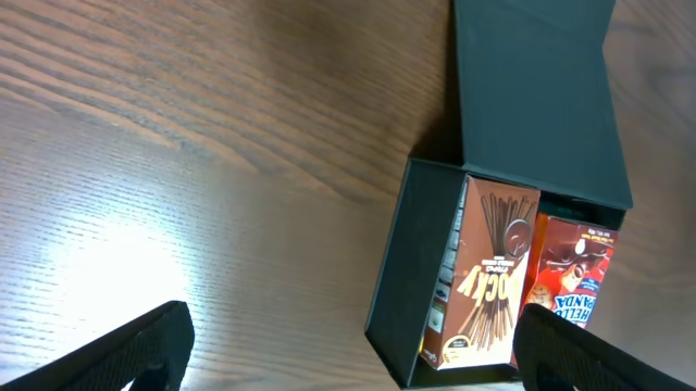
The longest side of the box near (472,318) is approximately 148 mm.
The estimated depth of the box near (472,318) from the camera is 274 mm.
